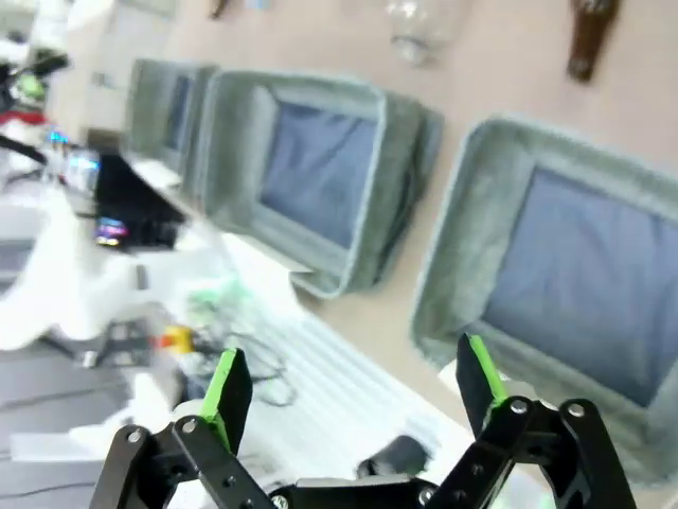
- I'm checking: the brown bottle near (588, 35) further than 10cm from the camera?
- Yes
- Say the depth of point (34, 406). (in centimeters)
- About 247.1cm
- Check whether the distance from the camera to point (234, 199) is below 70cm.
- Yes
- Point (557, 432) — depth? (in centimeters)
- About 9.0cm
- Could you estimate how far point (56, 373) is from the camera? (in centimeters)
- About 293.3cm
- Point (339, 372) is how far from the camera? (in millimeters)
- About 665mm
